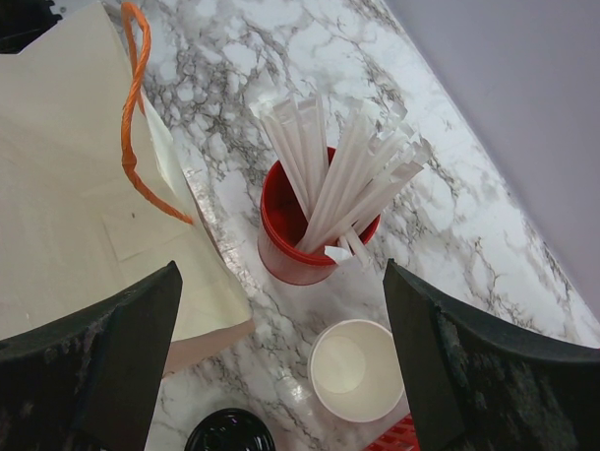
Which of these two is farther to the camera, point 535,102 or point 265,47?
point 265,47

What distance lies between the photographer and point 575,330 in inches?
19.28

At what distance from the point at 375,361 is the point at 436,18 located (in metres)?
0.474

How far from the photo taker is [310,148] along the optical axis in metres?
0.325

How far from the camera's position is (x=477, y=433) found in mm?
75

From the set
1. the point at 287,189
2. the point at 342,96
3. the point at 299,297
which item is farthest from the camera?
the point at 342,96

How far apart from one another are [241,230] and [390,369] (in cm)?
23.1

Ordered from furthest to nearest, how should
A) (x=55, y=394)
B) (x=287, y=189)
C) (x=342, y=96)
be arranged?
1. (x=342, y=96)
2. (x=287, y=189)
3. (x=55, y=394)

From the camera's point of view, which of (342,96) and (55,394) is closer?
(55,394)

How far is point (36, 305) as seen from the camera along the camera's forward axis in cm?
23.9

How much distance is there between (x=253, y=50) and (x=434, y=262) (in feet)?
1.272

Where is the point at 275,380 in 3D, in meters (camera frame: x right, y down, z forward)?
(-0.027, 0.173, 0.430)

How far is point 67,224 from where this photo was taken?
34.6 centimetres

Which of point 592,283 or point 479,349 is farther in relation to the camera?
point 592,283

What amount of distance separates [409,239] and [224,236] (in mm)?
234

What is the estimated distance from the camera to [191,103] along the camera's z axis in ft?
1.699

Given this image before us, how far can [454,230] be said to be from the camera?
0.510 m

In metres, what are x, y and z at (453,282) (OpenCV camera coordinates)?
(0.195, 0.071, 0.489)

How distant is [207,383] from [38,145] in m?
0.285

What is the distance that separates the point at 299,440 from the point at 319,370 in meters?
0.080

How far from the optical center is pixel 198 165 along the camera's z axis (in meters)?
0.493

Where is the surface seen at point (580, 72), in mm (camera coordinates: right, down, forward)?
(294, -160, 401)

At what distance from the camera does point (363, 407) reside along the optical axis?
1.183ft
